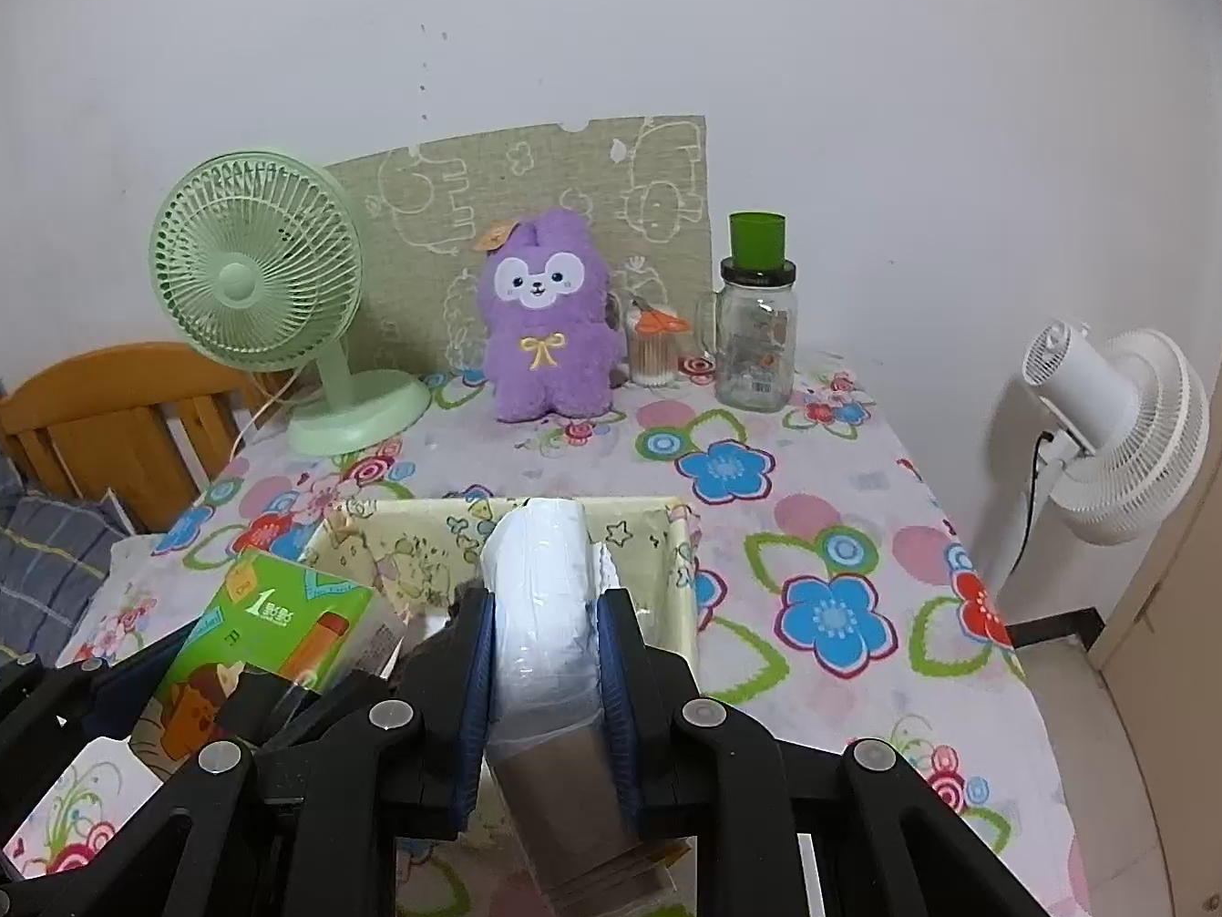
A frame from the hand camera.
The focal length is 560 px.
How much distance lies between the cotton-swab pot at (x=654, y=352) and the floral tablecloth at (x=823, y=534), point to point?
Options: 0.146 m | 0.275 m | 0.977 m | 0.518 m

0.275 m

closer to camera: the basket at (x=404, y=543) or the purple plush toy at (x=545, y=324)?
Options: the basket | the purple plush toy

the basket

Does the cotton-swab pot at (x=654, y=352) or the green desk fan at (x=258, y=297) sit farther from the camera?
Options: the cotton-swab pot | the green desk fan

the cotton-swab pot

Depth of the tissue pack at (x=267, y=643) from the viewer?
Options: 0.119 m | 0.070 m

0.119 m

